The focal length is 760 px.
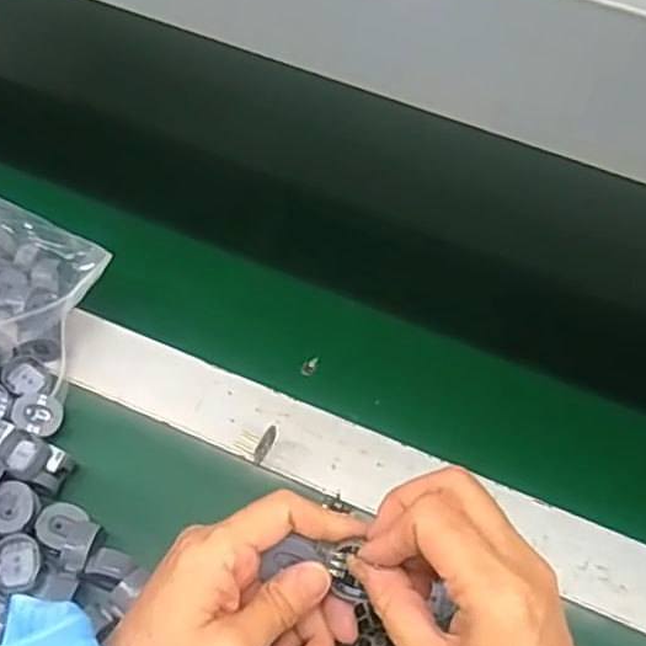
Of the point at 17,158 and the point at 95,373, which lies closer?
the point at 95,373

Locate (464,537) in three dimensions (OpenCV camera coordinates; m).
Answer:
(0.055, 0.083, 0.293)

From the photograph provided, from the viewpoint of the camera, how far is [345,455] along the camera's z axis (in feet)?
1.520

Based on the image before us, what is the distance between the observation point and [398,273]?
110.8cm

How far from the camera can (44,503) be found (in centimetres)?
42.1

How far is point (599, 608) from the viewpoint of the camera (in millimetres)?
425

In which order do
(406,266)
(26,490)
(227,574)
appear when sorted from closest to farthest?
(227,574), (26,490), (406,266)

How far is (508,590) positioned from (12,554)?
0.261m

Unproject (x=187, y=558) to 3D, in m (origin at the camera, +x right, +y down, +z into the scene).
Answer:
(-0.056, 0.097, 0.312)

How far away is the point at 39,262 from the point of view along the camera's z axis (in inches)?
19.00

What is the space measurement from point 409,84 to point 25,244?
0.657m

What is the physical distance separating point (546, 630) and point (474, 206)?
2.666 ft

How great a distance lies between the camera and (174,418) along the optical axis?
1.534 ft

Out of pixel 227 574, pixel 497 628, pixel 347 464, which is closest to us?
pixel 497 628

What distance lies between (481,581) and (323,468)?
184 mm

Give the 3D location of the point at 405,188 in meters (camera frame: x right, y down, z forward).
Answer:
(0.121, -0.197, 1.111)

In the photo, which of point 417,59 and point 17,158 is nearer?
point 417,59

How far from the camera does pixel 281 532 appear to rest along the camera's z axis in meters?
0.332

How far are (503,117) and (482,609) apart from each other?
82.0 cm

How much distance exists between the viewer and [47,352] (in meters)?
0.475

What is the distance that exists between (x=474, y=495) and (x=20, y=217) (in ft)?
1.114

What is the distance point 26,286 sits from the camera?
473mm

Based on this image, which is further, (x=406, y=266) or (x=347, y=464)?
(x=406, y=266)
